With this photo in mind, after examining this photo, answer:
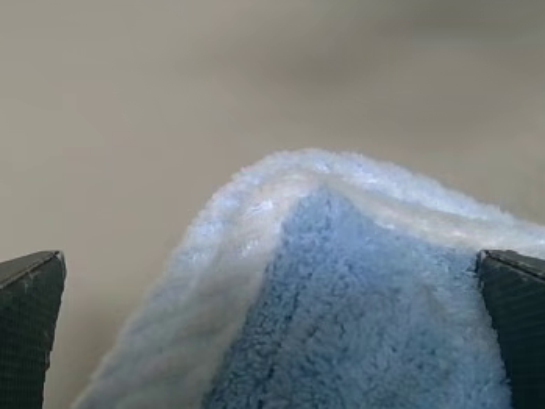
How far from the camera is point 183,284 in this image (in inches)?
4.17

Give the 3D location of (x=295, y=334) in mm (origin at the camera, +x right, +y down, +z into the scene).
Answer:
(3, 20, 94)

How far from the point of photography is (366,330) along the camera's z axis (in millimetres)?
96

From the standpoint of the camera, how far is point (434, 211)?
12.7 centimetres

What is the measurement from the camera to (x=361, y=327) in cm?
9.7

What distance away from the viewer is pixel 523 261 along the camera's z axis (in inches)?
3.66

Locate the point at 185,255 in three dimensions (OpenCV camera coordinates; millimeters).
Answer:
(-16, 9, 114)

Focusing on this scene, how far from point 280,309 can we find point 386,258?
0.85 inches

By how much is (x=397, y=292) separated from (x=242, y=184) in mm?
41

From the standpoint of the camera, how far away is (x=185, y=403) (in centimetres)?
8.8

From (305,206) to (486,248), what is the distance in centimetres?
3.4

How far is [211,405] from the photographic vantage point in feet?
0.286

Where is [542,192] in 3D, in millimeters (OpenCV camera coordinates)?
(72, -3, 171)

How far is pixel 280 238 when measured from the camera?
0.344ft

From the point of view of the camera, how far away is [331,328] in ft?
0.314

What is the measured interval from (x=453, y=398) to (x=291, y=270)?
0.031m

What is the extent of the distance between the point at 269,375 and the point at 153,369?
1.8 centimetres
